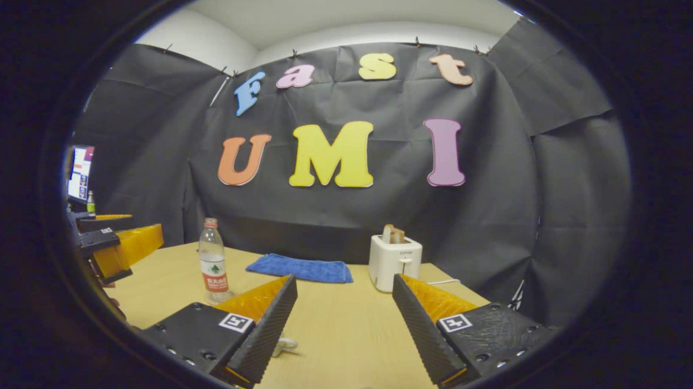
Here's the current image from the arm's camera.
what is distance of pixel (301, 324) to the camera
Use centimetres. Around 29.9 cm.
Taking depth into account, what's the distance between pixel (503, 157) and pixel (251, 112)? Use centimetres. Close to 129.6 cm.
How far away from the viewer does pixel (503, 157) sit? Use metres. About 0.562 m from the camera.
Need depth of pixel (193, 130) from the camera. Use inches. That's 34.7 in.
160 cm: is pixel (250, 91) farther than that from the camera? No
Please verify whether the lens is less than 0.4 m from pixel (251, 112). No
